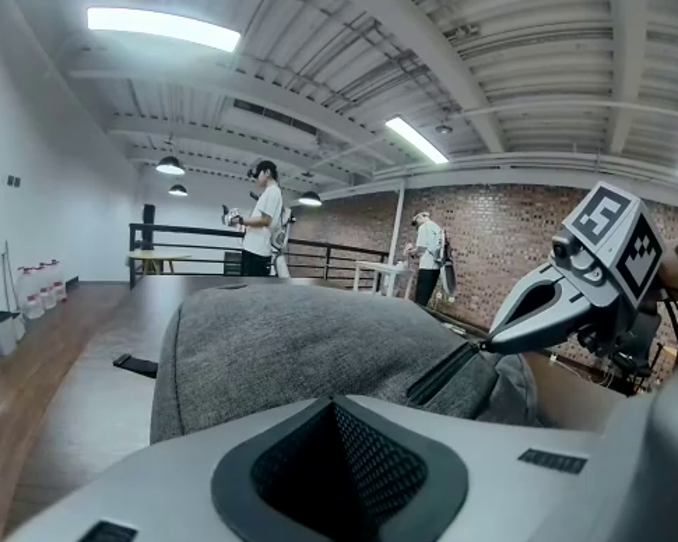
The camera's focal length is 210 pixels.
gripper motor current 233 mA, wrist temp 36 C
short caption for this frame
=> Grippers working on a grey bag's zipper
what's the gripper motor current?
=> The gripper motor current is 233 mA.
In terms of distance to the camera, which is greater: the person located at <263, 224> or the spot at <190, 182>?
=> the spot at <190, 182>
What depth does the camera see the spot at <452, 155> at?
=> 3.70 m
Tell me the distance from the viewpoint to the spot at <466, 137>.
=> 2.96 m
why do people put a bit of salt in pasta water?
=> It seasons the pasta while it cooks.
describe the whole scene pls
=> A grey fabric bag lies on a table right in front of the gripper, and a second gripper with black and white markers is at its zipper on the right. Behind it, two people in white tops and dark caps stand near a dark railing. The room has a white beamed ceiling, hanging lamps and a brick wall.
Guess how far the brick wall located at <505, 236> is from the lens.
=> 2.98 m
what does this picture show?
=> Two grippers at a grey zippered bag on a table, with two people standing in the background of a large industrial-style room.
